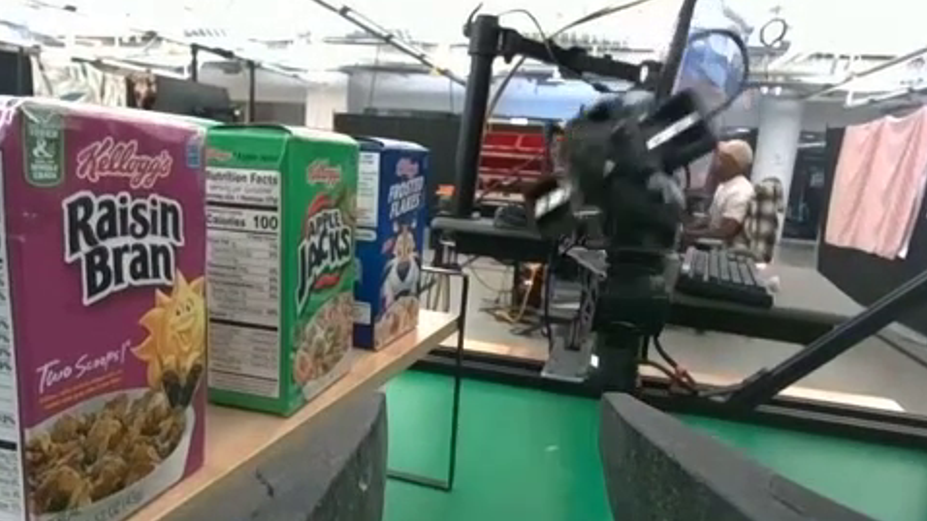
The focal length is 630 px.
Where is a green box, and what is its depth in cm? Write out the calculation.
Location: (280, 268)
Edge pixels: (281, 125), (291, 412)
Apparent size = √((291 − 281)² + (412 − 125)²) = 287 px
Physical size ≈ 12.2 cm
Depth = focal length × physical size ÷ apparent size = 630 × 12.2 ÷ 287 = 26.8 cm
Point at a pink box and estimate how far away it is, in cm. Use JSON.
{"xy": [55, 324], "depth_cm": 15.7}
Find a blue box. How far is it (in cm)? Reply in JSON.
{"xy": [390, 229], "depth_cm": 37.2}
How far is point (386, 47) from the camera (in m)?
5.05
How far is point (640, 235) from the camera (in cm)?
66.8
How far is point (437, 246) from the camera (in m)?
1.34
